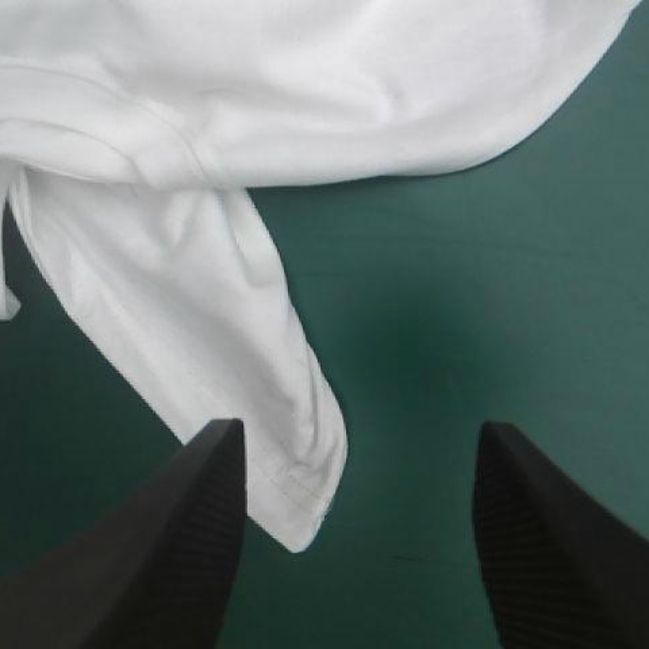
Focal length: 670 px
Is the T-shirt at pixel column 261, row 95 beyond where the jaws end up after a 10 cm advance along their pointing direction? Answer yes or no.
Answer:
Yes.
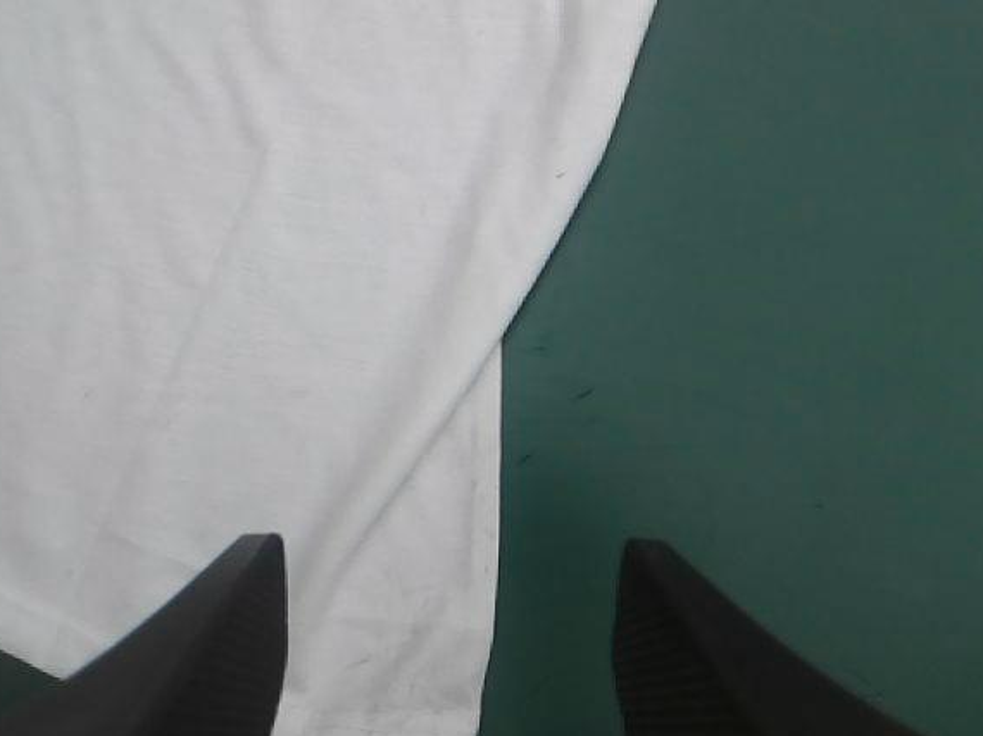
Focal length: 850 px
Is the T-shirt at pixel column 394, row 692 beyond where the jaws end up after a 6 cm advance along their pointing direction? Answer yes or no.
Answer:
Yes.
